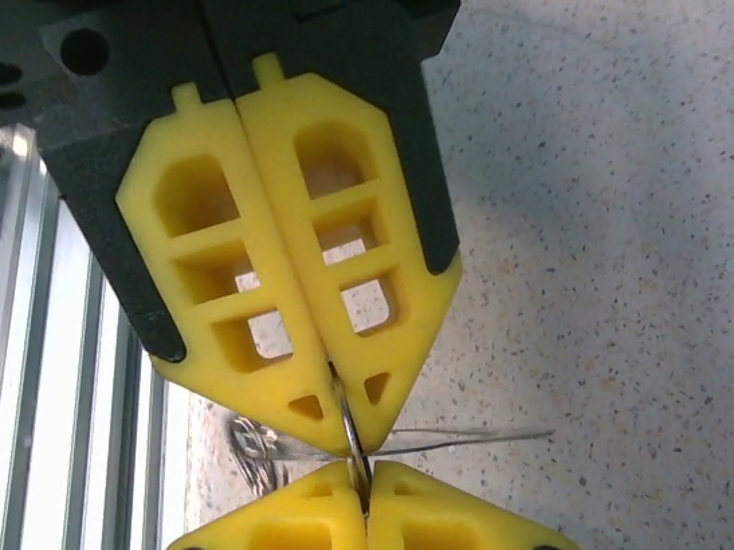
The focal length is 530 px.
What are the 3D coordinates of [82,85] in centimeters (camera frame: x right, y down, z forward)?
(-3.8, -2.5, 7.0)

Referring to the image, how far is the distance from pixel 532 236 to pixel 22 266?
0.27 m

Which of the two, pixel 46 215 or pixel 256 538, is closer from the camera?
pixel 256 538

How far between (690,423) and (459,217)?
0.494ft

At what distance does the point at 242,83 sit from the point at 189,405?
0.22m

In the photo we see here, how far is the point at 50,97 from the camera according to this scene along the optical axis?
8.6 cm

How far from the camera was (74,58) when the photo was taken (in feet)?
0.23

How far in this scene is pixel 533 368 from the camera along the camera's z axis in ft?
0.85

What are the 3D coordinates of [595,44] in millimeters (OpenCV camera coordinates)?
(135, -136, 315)

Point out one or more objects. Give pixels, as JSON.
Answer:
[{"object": "ring", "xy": [352, 431]}]

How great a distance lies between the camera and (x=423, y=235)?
0.270 feet

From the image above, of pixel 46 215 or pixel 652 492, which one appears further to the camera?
pixel 46 215

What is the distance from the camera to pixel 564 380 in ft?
0.84

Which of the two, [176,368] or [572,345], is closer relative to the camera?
[176,368]

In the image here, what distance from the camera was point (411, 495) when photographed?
0.251ft

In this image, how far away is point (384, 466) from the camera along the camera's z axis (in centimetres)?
8.6

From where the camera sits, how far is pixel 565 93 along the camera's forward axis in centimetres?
30.5

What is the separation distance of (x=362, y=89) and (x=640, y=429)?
240 mm
